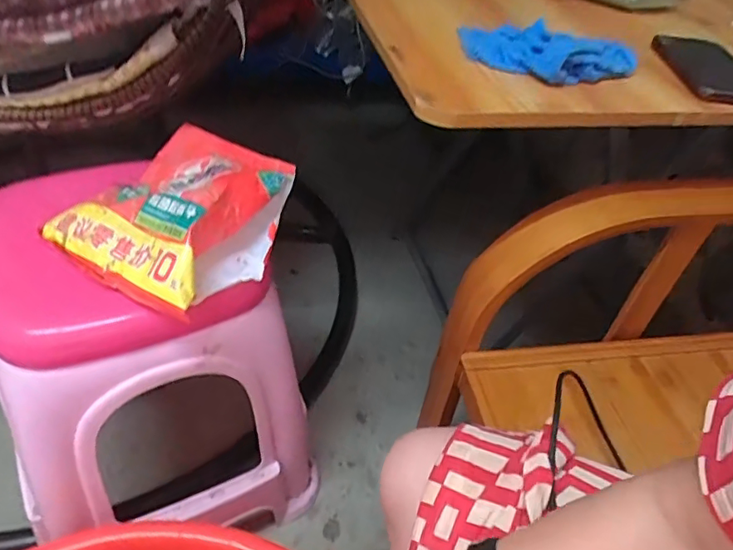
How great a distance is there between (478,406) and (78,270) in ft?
1.483

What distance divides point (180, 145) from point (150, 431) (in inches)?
19.56

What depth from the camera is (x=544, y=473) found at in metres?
0.412

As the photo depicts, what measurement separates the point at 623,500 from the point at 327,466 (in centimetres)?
66.4

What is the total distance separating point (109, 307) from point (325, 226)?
81.7cm

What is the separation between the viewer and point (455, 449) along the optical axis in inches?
18.50

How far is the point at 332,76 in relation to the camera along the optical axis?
1566mm

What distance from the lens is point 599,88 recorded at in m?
0.535

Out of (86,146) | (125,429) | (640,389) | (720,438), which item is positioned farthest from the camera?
(86,146)

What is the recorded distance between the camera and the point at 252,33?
1550mm

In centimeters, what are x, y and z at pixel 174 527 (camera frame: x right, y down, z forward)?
(-21.8, 28.8, 62.2)

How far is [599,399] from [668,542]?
14.76 inches

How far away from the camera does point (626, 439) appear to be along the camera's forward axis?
63.9 cm

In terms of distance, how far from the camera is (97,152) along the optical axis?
4.655 ft

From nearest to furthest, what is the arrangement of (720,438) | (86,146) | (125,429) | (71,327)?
1. (720,438)
2. (71,327)
3. (125,429)
4. (86,146)

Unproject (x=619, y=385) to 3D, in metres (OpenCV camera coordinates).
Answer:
(0.311, 0.137, 0.672)

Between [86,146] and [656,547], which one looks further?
[86,146]

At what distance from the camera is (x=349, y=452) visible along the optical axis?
0.955m

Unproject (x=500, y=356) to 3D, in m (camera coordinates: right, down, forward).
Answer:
(0.163, 0.100, 0.665)

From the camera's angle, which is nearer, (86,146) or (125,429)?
(125,429)

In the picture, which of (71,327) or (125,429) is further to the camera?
(125,429)

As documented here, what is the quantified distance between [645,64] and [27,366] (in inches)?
27.19

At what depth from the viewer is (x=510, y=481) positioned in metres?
0.429
